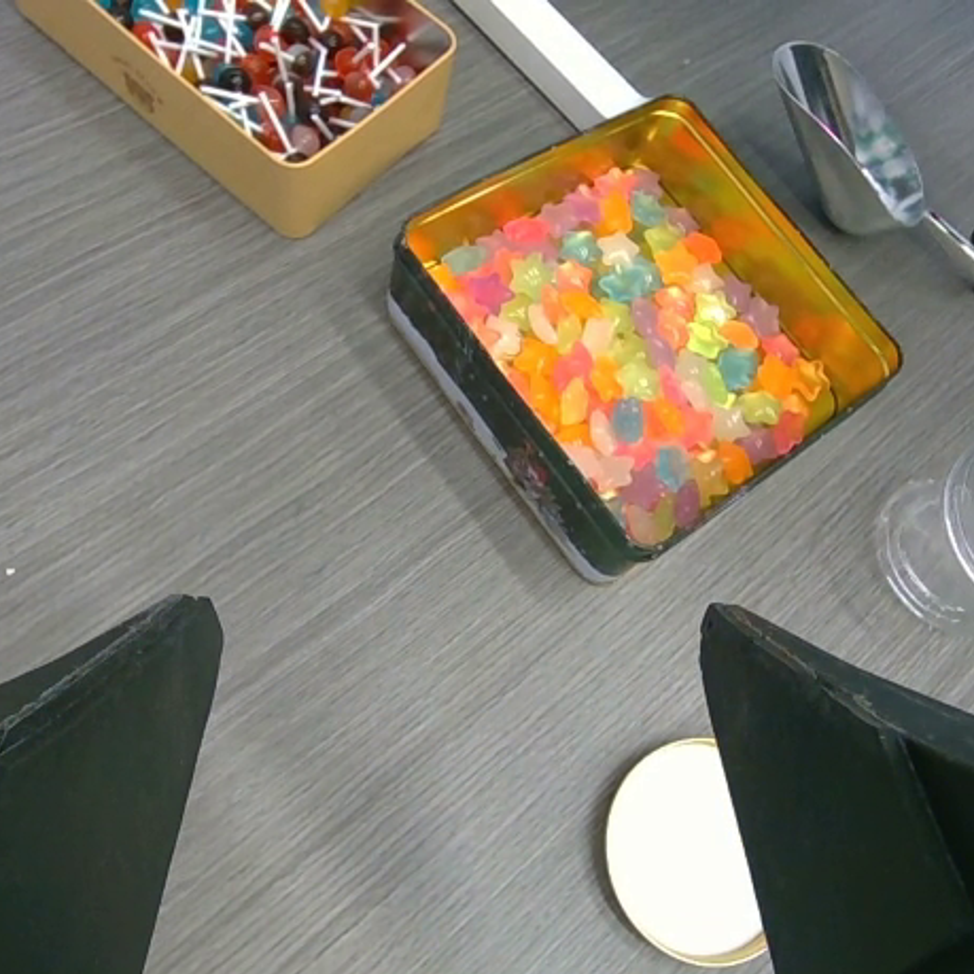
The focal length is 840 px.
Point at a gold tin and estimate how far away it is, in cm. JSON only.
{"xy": [296, 196], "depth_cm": 35.8}
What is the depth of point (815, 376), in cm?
40.8
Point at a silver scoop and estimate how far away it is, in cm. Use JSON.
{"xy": [866, 170], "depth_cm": 40.2}
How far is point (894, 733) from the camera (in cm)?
8.5
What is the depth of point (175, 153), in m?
0.390
